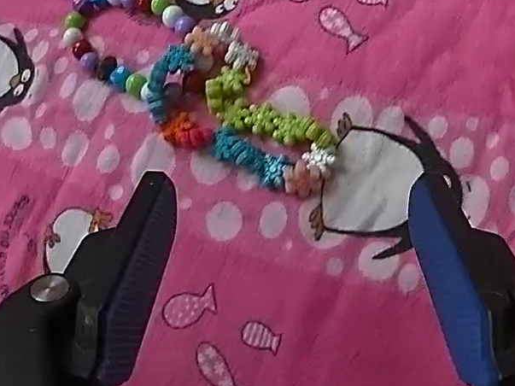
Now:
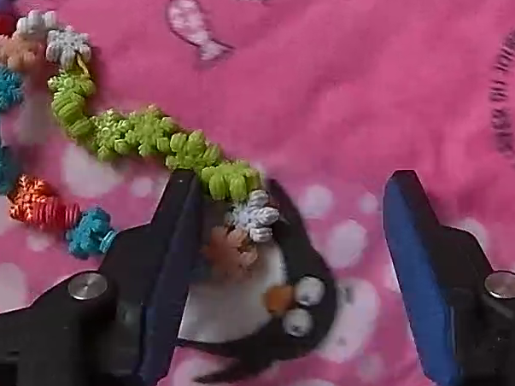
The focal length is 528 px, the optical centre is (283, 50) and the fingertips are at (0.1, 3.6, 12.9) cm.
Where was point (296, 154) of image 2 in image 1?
[421, 99]
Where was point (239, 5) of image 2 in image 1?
[367, 9]
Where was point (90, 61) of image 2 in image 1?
[258, 61]
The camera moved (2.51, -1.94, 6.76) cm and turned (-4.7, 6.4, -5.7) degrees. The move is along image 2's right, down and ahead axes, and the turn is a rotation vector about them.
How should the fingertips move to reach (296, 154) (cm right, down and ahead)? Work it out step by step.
Same point in image 1: (421, 99)
Lens distortion: small
Without the rotation = (421, 99) rotated by (4.7, -6.4, 5.7) degrees = (356, 65)
Shift in y = 65 − 154 = -89 px
Pixels from centre = 65 − 50 = 15 px
Depth = (focal length × move down − pixels from centre × move ahead) ÷ shift = (528 × (-1.94) − 15 × 6.76) ÷ (-89) = (-1024.32 − 101.4) ÷ (-89) = -1125.72 ÷ (-89) = 12.6 cm
Right of the camera = (x − centre x) × depth ÷ focal length = (296 − 283) × 12.6 ÷ 528 = 0.3 cm
Down from the camera = (y − centre y) × depth ÷ focal length = (154 − 50) × 12.6 ÷ 528 = 2.5 cm
Offset = (right, down, depth) − fingertips = (0.3, 2.5, 12.6) − (0.1, 3.6, 12.9) = (0.2, -1.1, -0.3) cm
Between the fingers? maybe
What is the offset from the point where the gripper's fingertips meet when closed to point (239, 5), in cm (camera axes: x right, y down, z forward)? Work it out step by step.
Same point in image 1: (367, 9)
Lens distortion: small
Without the rotation = (367, 9) rotated by (4.7, -6.4, 5.7) degrees = (314, -29)
Shift in x = 314 − 239 = 75 px
Pixels from centre = 314 − 283 = 31 px
Depth = (focal length × move right − pixels from centre × move ahead) ÷ shift = (528 × 2.51 − 31 × 6.76) ÷ 75 = (1325.28 − 209.56) ÷ 75 = 1115.72 ÷ 75 = 14.9 cm
Right of the camera = (x − centre x) × depth ÷ focal length = (239 − 283) × 14.9 ÷ 528 = -1.2 cm
Down from the camera = (y − centre y) × depth ÷ focal length = (5 − 50) × 14.9 ÷ 528 = -1.3 cm
Offset = (right, down, depth) − fingertips = (-1.2, -1.3, 14.9) − (0.1, 3.6, 12.9) = (-1.3, -4.9, 2.0) cm
Between the fingers? no
